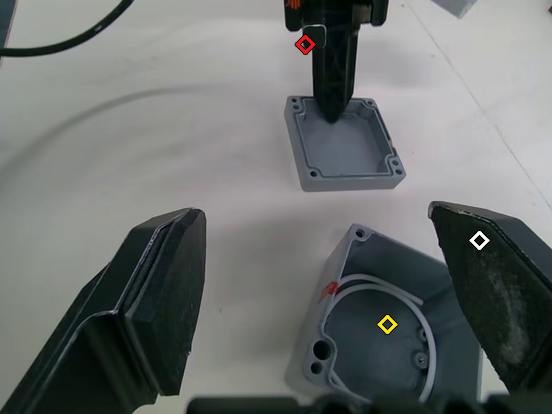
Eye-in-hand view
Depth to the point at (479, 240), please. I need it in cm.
7.8 cm.
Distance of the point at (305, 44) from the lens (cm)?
18.5 cm.
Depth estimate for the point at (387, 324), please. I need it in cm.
18.2 cm.
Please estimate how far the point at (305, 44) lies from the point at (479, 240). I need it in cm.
14.7 cm.
